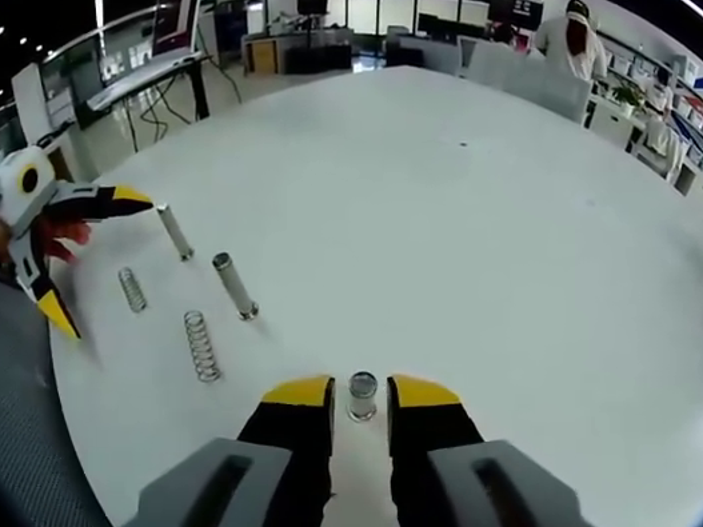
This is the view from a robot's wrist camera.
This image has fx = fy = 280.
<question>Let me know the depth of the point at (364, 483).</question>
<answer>About 12.1 cm</answer>
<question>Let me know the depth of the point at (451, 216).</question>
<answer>About 27.2 cm</answer>
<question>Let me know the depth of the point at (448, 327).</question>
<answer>About 18.9 cm</answer>
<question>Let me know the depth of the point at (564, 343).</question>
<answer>About 17.1 cm</answer>
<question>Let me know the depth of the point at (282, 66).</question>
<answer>About 385.9 cm</answer>
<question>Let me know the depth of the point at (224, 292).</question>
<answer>About 21.0 cm</answer>
